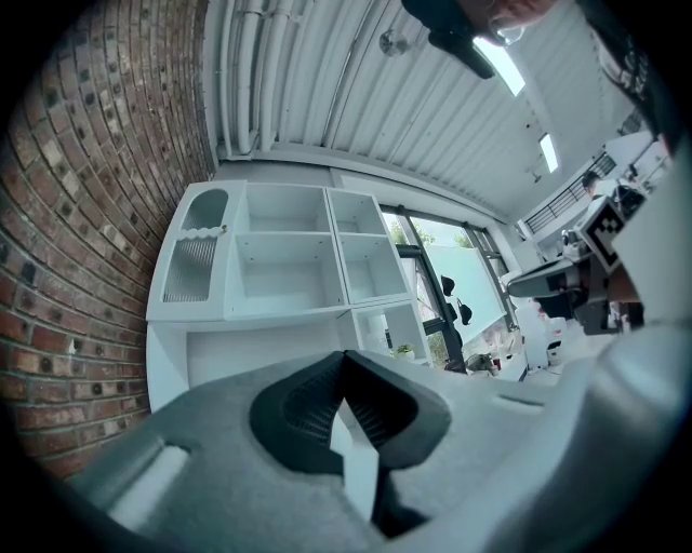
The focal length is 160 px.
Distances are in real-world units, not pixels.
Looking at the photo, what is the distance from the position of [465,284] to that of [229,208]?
250.7 centimetres

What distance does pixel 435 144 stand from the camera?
148.4cm

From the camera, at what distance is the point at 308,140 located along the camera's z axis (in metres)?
1.313

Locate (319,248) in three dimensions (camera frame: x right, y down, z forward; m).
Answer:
(-0.119, -0.115, 0.749)

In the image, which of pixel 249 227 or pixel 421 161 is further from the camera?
pixel 421 161

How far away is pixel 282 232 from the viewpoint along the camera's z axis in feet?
2.003

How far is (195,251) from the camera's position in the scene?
0.457 metres

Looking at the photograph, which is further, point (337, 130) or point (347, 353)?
point (337, 130)

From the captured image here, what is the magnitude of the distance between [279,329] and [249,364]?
20.9cm

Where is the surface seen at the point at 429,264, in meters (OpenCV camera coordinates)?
(0.920, -0.105, 1.661)

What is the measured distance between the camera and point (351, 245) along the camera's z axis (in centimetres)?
78.7

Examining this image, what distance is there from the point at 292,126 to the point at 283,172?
46.1 centimetres

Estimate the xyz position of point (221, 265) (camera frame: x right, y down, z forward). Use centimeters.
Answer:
(-40.7, -2.8, 46.3)

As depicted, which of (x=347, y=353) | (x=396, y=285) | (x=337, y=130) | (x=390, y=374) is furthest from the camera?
(x=337, y=130)

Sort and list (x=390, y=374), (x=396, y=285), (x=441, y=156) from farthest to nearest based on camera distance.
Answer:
(x=441, y=156), (x=396, y=285), (x=390, y=374)

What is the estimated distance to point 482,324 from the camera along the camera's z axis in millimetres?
1732

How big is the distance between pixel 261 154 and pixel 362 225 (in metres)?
1.139

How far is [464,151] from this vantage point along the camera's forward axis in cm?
156.8

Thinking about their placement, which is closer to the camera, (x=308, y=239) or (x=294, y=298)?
(x=308, y=239)

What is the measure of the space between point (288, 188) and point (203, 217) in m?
0.414

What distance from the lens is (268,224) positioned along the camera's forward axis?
2.873ft

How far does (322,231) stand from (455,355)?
1.631 m

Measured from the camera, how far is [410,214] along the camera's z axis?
2.076m
